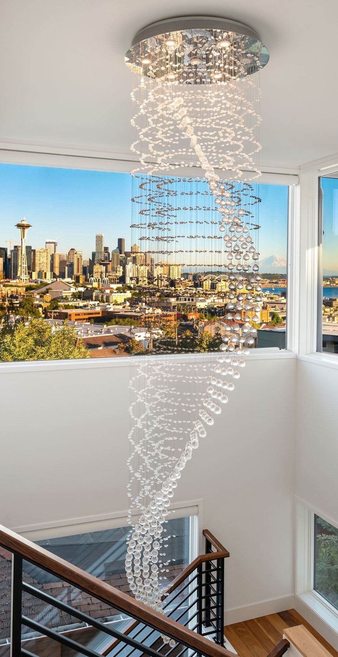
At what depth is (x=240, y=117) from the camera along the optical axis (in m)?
2.60

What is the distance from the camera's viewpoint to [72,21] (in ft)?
6.54

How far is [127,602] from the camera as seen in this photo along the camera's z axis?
115 centimetres

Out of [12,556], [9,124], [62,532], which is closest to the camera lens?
[12,556]

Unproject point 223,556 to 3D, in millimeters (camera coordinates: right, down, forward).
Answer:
(481, 2007, 4121)

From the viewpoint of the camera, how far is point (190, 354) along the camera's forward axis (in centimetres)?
360

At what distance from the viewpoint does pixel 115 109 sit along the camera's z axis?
300 centimetres

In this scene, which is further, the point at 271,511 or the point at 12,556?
the point at 271,511

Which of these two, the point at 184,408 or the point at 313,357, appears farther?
the point at 313,357

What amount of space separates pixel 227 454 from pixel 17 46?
143 inches

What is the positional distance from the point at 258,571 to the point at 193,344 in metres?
2.57

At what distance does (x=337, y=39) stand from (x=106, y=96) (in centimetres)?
132

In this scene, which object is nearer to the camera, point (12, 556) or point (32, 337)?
point (12, 556)

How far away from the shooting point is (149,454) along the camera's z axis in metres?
3.45

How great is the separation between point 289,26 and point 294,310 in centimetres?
307

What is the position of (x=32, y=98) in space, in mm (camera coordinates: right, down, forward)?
(-827, -1395, 2834)

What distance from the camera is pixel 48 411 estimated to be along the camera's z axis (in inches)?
155

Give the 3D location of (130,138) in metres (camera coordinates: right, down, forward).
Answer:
(-0.30, -1.49, 3.67)

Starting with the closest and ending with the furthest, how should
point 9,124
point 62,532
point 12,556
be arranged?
point 12,556, point 9,124, point 62,532

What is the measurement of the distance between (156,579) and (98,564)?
52.8 inches

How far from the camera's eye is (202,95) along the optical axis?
2.56 meters

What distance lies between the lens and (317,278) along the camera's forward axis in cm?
464

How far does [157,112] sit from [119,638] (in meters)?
2.43
